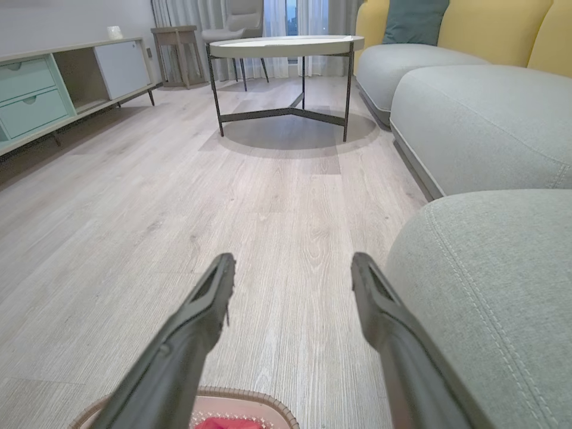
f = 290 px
[request] Distance of the spot at <487, 107> from the lens? Measure in meters.
[reply] approximately 0.74 m
[request] Estimate the distance from the camera to the spot at <498, 62>. Measure in meters.
[reply] approximately 1.54 m
[request] Give an estimate of the distance between the spot at <248, 274> and the spot at <219, 233>. Measure in meters.
[reply] approximately 0.22 m
